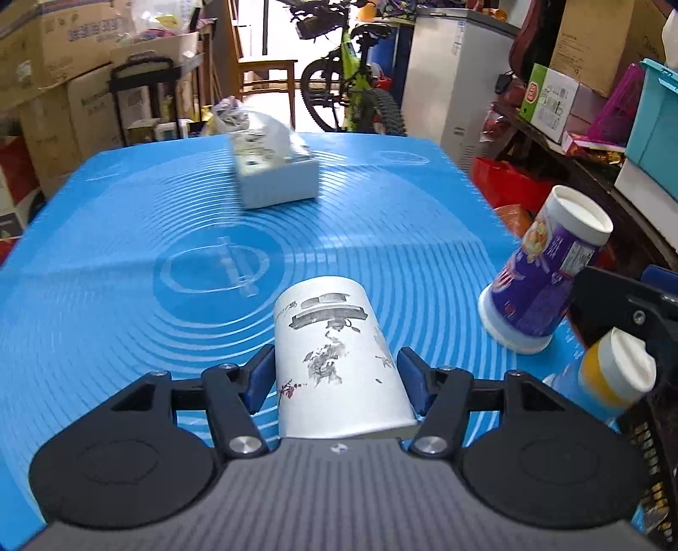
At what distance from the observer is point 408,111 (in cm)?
157.7

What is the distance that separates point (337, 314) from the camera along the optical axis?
0.448ft

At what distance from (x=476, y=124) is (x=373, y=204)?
44.27 inches

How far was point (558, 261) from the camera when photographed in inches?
7.01

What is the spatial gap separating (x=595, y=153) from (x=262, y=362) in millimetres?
917

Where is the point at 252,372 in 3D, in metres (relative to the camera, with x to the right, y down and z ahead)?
(-0.031, 0.034, 0.107)

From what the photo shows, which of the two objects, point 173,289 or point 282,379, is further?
point 173,289

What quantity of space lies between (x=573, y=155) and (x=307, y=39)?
3.742ft

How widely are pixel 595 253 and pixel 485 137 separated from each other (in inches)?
44.70

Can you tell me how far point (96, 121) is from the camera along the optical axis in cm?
55.9

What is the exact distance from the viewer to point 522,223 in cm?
61.3

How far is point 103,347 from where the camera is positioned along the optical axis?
0.20 m

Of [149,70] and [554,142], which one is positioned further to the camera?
[554,142]

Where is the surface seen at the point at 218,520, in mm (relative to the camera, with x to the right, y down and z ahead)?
(-20, 39, 37)

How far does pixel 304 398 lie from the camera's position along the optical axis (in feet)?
0.34

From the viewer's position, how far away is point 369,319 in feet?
0.46

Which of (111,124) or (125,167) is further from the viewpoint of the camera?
(111,124)

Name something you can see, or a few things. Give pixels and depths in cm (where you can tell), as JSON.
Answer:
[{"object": "white tissue box", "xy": [271, 170], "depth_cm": 31.0}, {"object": "blue mat", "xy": [127, 271], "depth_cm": 25.5}, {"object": "white cap", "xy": [615, 373]}, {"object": "white paper cup", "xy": [335, 360], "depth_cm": 11.5}]
